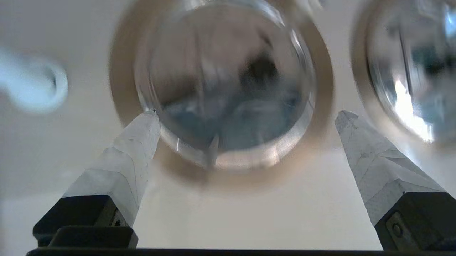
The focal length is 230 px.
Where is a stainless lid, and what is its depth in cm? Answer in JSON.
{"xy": [225, 75], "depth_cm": 32.0}
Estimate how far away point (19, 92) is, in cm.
25.3
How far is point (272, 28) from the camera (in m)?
0.347
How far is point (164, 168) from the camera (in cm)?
28.0
